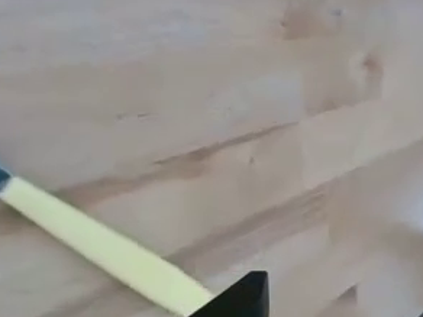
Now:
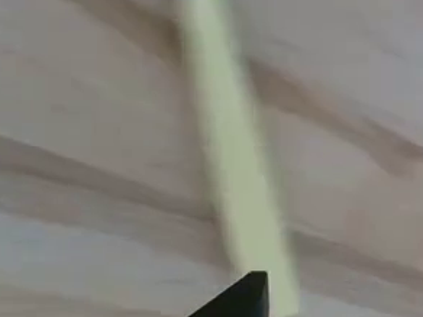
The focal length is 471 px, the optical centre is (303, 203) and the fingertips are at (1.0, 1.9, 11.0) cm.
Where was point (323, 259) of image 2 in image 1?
[203, 254]
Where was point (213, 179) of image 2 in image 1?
[102, 266]
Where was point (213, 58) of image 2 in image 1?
[46, 207]
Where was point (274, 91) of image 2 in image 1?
[88, 195]
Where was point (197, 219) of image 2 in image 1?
[113, 293]
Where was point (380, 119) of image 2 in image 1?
[165, 155]
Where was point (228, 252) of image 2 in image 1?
[146, 297]
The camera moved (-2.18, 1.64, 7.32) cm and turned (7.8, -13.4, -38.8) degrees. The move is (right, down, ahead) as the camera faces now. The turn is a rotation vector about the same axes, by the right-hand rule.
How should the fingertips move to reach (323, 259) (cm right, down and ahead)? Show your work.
In image 1: (203, 254)
Lens distortion: small
Corrected for the turn = (203, 254) rotated by (-7.8, 13.4, 38.8) degrees = (275, 275)
Parallax in x = 275 − 323 = -48 px
Pixels from centre = 275 − 303 = -28 px
Depth = (focal length × move right − pixels from centre × move ahead) ÷ parallax = (471 × (-2.18) − (-28) × 7.32) ÷ (-48) = (-1026.78 − (-204.96)) ÷ (-48) = -821.82 ÷ (-48) = 17.1 cm
Right of the camera = (x − centre x) × depth ÷ focal length = (323 − 303) × 17.1 ÷ 471 = 0.7 cm
Down from the camera = (y − centre y) × depth ÷ focal length = (259 − 203) × 17.1 ÷ 471 = 2.0 cm
Offset = (right, down, depth) − fingertips = (0.7, 2.0, 17.1) − (1.0, 1.9, 11.0) = (-0.3, 0.1, 6.1) cm
If I closed now, would that point be between the fingertips? no
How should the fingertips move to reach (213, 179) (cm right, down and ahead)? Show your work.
In image 1: (102, 266)
Lens distortion: small
Corrected for the turn = (102, 266) rotated by (-7.8, 13.4, 38.8) degrees = (198, 223)
Parallax in y = 223 − 179 = 44 px
Pixels from centre = 223 − 203 = 20 px
Depth = (focal length × move down − pixels from centre × move ahead) ÷ parallax = (471 × 1.64 − 20 × 7.32) ÷ 44 = (772.44 − 146.4) ÷ 44 = 626.04 ÷ 44 = 14.2 cm
Right of the camera = (x − centre x) × depth ÷ focal length = (213 − 303) × 14.2 ÷ 471 = -2.7 cm
Down from the camera = (y − centre y) × depth ÷ focal length = (179 − 203) × 14.2 ÷ 471 = -0.7 cm
Offset = (right, down, depth) − fingertips = (-2.7, -0.7, 14.2) − (1.0, 1.9, 11.0) = (-3.7, -2.6, 3.2) cm
If I closed now, would that point be between the fingertips? no
